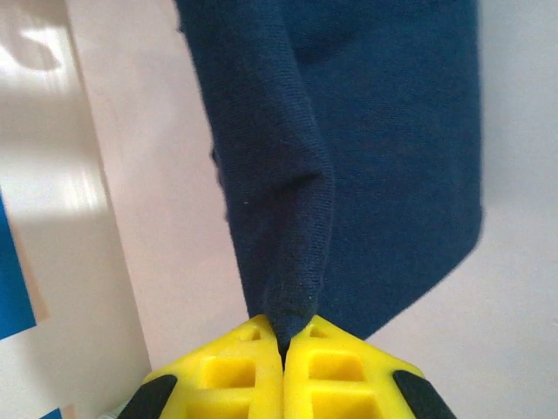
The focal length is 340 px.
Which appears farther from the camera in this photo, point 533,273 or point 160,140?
point 160,140

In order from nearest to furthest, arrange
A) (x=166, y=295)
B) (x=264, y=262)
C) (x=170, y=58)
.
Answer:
1. (x=264, y=262)
2. (x=170, y=58)
3. (x=166, y=295)

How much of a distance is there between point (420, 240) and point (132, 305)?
1.711 ft

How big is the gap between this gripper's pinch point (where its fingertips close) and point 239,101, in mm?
66

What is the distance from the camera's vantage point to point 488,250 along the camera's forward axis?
0.746 ft

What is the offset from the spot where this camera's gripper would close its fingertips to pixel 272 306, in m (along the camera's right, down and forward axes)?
(-0.003, -0.010, -0.008)

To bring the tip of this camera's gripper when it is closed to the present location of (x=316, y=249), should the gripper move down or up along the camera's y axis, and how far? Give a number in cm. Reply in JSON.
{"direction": "up", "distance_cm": 2.4}

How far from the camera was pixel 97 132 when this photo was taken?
0.521 m

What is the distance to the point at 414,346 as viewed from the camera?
0.273m

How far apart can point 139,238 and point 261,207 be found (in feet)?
1.479

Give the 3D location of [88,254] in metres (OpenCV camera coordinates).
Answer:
(-0.297, 0.070, 0.529)

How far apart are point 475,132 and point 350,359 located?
7.45 inches

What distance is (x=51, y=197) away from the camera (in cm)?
49.7

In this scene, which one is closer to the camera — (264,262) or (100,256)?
(264,262)

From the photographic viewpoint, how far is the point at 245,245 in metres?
0.107

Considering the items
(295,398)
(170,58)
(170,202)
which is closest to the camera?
(295,398)

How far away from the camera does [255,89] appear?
3.65 inches

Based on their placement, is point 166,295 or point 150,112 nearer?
point 150,112

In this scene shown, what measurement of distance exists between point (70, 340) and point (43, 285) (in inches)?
3.67

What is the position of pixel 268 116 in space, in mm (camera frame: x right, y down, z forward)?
(-3, -25, 93)

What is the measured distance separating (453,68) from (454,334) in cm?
18.5

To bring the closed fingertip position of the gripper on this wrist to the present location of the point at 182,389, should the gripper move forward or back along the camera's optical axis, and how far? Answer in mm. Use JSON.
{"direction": "back", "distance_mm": 35}

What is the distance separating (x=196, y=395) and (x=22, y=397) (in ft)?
1.837

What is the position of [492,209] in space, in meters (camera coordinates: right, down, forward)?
(0.139, 0.001, 0.222)

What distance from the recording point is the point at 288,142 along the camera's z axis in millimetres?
92

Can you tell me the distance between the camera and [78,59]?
53.6 cm

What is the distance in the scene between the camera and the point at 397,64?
0.591 ft
